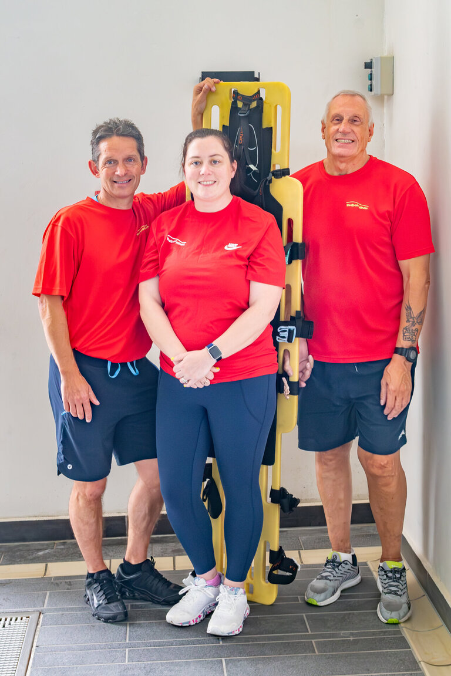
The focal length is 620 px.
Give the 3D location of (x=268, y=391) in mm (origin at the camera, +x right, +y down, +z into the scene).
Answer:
(142, 175, 2041)

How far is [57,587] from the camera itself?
8.14 ft

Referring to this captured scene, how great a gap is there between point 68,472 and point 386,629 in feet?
4.02

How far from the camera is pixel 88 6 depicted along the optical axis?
267 centimetres

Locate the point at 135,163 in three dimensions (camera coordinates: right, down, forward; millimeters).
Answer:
(-312, -604, 2139)

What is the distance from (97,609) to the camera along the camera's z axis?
2.23 meters

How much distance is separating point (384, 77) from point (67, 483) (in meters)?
2.34

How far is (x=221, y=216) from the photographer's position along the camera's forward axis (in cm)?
203

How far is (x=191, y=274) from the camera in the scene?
1.94 meters

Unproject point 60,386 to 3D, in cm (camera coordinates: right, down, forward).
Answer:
(-57, 17, 212)

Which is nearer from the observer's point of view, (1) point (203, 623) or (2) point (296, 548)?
(1) point (203, 623)

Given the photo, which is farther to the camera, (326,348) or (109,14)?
(109,14)

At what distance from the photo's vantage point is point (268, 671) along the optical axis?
1944 millimetres

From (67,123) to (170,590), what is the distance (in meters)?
1.99

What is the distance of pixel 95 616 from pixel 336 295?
145cm

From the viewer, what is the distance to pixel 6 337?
9.26 ft

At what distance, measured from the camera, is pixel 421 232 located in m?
2.08

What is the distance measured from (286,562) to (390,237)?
1222mm

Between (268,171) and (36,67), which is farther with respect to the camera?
(36,67)

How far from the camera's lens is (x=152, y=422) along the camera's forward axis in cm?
225

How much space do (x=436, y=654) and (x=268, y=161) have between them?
175 cm
